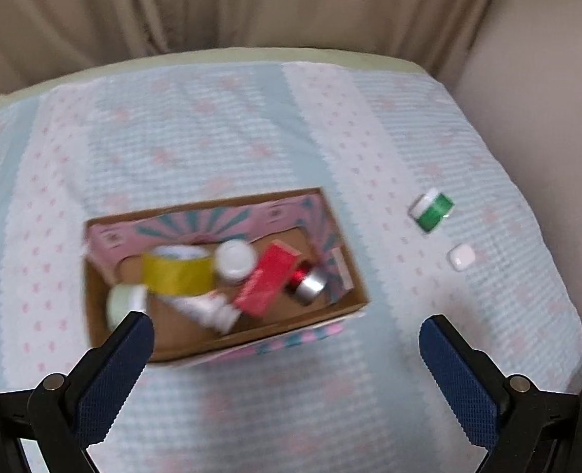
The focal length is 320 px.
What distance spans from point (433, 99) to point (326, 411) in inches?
31.17

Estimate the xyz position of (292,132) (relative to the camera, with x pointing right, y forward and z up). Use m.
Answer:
(0.004, 0.581, 0.199)

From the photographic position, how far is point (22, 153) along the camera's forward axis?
439 millimetres

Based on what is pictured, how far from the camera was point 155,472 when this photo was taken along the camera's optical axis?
285 millimetres

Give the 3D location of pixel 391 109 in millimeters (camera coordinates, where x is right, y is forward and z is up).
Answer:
(240, 677, 298)

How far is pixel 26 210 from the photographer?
0.397m

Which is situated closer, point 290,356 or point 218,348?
point 218,348

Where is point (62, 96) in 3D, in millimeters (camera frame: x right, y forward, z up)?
(-506, 511, 306)

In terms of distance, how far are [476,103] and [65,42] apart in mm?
1225

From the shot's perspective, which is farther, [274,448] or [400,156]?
[400,156]

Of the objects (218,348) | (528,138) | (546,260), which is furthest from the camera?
(528,138)

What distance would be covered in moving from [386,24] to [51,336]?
42.49 inches

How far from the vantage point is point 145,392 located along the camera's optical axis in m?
0.336

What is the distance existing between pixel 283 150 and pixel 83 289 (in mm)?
403

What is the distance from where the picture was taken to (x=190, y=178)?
491 mm

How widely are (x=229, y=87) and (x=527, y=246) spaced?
0.750 m

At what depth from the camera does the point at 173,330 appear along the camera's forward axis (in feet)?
1.244

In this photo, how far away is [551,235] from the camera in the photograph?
2.270 feet

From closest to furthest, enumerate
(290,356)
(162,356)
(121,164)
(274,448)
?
(162,356) < (274,448) < (290,356) < (121,164)

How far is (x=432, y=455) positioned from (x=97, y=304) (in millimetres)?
498

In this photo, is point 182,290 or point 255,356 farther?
point 255,356

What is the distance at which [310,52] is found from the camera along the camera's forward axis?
73.1 cm

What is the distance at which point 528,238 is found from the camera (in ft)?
1.916
